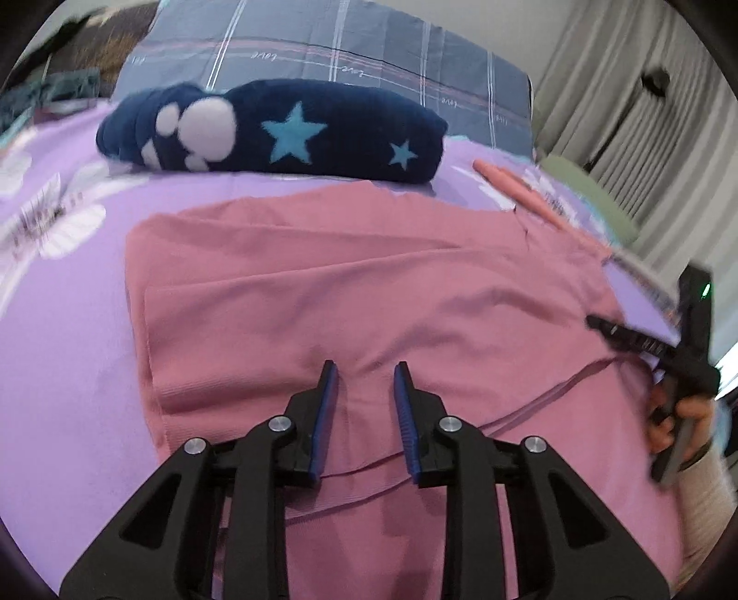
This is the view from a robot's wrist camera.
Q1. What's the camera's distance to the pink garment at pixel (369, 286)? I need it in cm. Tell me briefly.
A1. The pink garment at pixel (369, 286) lies at roughly 14.2 cm from the camera.

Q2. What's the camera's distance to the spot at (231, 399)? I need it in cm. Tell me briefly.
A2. The spot at (231, 399) lies at roughly 9.0 cm from the camera.

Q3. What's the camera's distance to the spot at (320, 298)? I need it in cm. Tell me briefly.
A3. The spot at (320, 298) lies at roughly 12.9 cm from the camera.

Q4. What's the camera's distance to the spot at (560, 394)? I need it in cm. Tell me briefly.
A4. The spot at (560, 394) lies at roughly 14.3 cm from the camera.

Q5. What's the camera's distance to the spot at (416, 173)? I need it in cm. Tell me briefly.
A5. The spot at (416, 173) lies at roughly 23.5 cm from the camera.

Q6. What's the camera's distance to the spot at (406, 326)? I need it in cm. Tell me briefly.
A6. The spot at (406, 326) lies at roughly 13.2 cm from the camera.

